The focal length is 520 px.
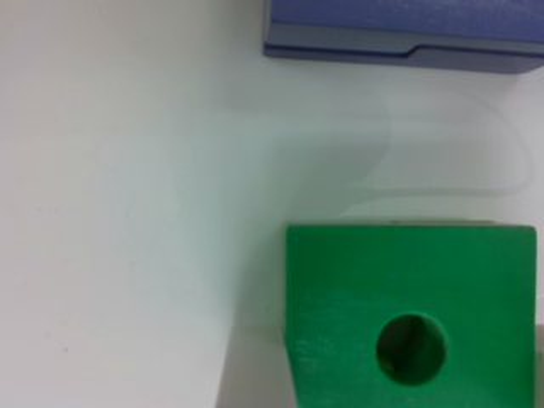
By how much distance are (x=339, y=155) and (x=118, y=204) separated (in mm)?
64

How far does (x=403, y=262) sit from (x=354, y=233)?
0.013 metres

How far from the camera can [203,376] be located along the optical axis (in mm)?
148

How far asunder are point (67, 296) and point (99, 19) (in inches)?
3.01

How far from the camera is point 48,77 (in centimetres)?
14.3

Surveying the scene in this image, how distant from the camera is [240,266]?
148 millimetres

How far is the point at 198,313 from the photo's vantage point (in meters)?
0.147

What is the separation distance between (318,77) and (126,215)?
0.218 feet

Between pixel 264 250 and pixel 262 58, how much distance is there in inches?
2.14

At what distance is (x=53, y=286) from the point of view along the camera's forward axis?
0.144 metres

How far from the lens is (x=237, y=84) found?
14.7 cm

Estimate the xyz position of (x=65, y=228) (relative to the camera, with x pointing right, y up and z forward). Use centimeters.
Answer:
(-5.7, -0.7, 14.4)

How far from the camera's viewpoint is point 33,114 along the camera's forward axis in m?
0.143

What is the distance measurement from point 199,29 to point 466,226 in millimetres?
88

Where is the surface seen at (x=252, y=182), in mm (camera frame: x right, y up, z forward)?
(-6, 6, 148)

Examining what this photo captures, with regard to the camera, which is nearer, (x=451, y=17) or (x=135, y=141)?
(x=451, y=17)

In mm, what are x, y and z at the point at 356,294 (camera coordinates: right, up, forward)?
(19, -21, 118)

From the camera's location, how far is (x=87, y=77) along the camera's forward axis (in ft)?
0.472

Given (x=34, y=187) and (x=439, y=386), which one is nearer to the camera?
(x=439, y=386)

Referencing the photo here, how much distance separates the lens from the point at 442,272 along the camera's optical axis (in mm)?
119

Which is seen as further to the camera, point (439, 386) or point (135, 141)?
point (135, 141)
